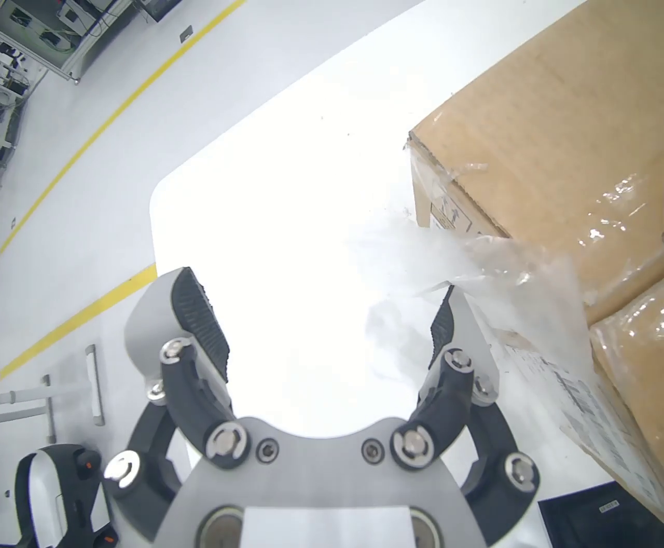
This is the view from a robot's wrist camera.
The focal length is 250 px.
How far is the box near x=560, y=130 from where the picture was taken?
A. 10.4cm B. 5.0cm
A.

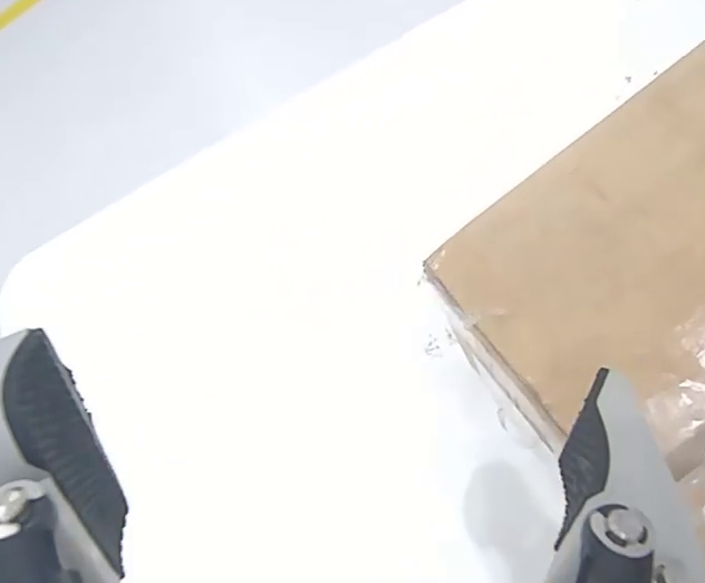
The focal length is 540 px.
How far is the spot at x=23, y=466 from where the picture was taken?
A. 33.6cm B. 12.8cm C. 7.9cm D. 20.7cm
C.

